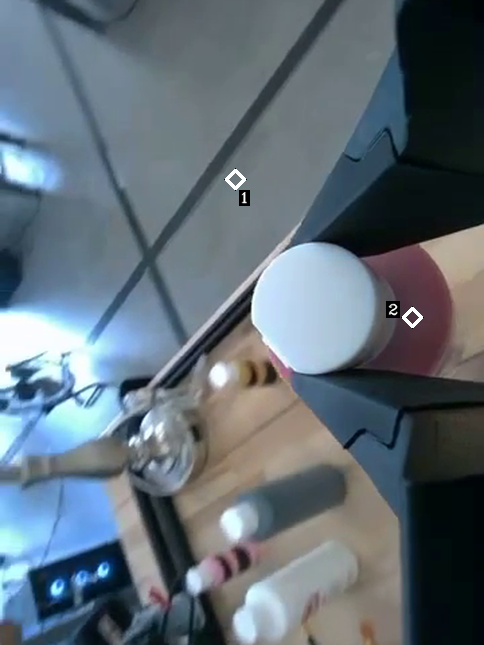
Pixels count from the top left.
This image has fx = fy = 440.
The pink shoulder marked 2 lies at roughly 0.11 m from the camera.
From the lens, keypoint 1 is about 1.83 m away.
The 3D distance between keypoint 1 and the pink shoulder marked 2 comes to 1.81 m.
